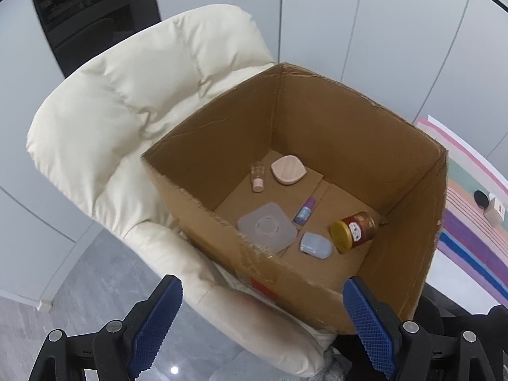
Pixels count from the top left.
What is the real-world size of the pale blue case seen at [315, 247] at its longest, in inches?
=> 2.3 in
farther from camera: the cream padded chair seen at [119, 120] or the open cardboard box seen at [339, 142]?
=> the open cardboard box
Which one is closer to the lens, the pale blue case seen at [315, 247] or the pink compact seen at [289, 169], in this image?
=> the pale blue case
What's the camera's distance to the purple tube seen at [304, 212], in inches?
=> 16.6 in
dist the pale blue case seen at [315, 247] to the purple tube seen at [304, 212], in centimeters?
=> 7.0 cm
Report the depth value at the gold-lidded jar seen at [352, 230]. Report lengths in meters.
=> 0.356 m
